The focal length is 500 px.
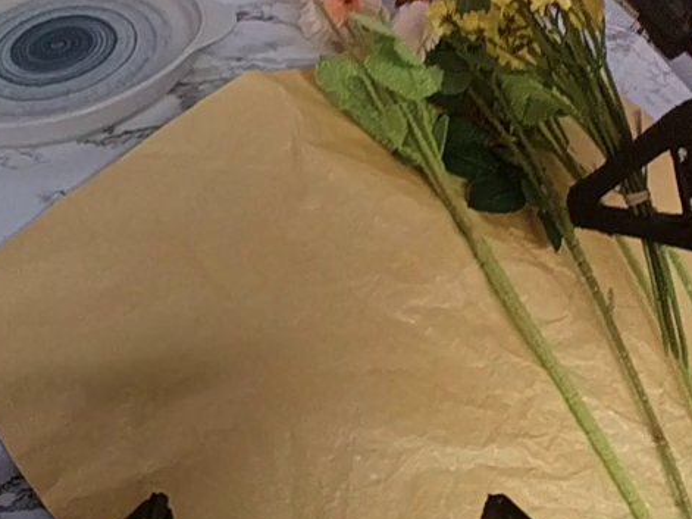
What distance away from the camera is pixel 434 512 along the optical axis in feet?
0.583

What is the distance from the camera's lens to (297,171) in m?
0.239

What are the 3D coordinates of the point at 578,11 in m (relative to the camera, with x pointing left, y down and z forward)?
(-0.110, -0.116, 0.196)

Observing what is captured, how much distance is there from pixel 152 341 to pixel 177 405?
2.8 centimetres

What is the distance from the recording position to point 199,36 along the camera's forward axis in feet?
0.844

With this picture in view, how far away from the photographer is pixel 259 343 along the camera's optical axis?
0.648 feet

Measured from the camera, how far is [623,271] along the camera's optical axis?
279mm

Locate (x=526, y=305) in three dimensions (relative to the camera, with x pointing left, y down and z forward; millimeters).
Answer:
(-92, 23, 241)

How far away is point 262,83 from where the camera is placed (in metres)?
0.247

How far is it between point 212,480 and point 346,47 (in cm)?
26.7

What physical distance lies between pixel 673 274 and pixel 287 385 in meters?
0.278

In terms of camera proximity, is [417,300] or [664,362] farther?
[664,362]

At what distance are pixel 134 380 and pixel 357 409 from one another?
3.51 inches

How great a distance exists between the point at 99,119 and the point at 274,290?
12.5 centimetres

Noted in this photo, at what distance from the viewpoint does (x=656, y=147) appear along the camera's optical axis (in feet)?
0.592

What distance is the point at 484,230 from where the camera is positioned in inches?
10.21

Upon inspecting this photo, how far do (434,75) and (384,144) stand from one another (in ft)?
0.159

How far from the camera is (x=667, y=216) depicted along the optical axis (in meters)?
0.191

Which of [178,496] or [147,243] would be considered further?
[147,243]

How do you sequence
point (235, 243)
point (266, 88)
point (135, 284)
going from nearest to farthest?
1. point (135, 284)
2. point (235, 243)
3. point (266, 88)

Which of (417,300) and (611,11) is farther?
(611,11)

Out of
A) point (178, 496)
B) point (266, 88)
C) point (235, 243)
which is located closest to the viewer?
point (178, 496)

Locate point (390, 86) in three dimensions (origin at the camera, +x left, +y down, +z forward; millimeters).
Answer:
(-25, -95, 261)
